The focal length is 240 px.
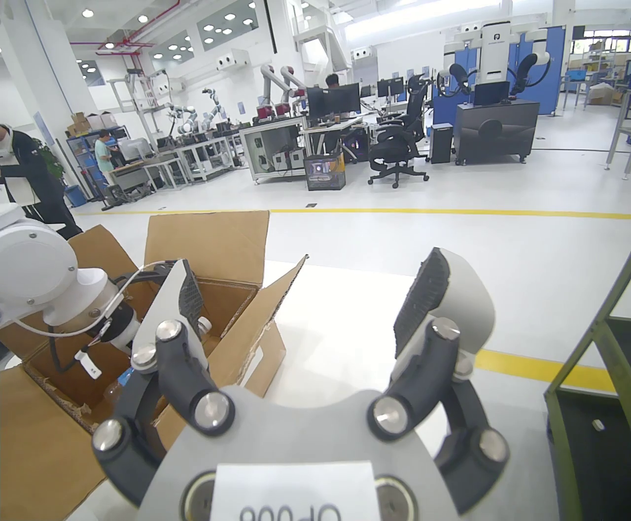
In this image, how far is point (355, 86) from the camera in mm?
3131

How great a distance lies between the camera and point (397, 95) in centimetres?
459.4

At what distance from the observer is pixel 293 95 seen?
362.9 centimetres

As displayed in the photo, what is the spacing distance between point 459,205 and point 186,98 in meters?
7.797

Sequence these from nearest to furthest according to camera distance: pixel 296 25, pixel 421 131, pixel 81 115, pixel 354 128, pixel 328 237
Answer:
pixel 328 237, pixel 421 131, pixel 354 128, pixel 81 115, pixel 296 25

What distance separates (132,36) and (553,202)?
9644 millimetres

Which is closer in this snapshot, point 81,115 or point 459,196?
point 459,196

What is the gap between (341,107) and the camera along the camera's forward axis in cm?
318.8

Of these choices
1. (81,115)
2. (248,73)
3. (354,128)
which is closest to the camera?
(354,128)

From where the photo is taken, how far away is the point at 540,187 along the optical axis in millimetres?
2106

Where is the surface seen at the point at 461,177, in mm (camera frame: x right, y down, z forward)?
(1872, -888, 2666)

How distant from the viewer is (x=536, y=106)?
2494 mm

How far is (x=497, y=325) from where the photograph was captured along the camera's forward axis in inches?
41.39

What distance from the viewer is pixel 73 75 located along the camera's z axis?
4.413 m

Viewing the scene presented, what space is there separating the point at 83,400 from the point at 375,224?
205.3 centimetres

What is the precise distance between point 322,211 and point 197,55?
689.7 cm

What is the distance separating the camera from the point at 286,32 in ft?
17.088

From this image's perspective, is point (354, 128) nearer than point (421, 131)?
No

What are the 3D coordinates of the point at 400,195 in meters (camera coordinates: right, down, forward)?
(1.064, -0.626, 2.533)

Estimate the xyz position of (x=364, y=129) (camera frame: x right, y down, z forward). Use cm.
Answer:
(99.2, -198.9, 370.6)

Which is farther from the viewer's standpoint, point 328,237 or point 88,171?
point 88,171

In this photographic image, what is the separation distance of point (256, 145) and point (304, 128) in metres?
0.928

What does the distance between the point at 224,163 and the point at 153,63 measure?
14.663ft
